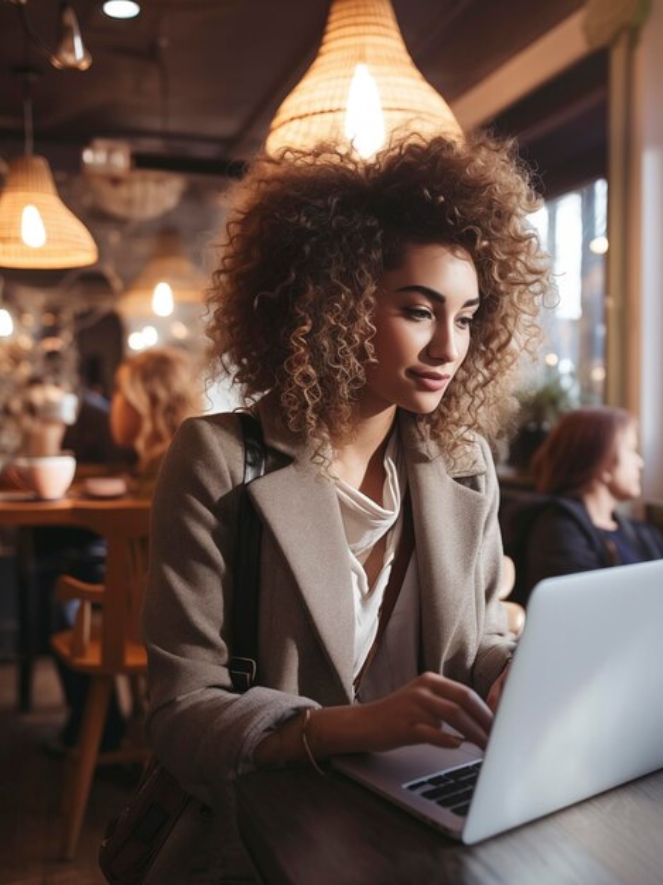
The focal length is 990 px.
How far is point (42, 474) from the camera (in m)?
3.365
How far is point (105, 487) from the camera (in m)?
3.619
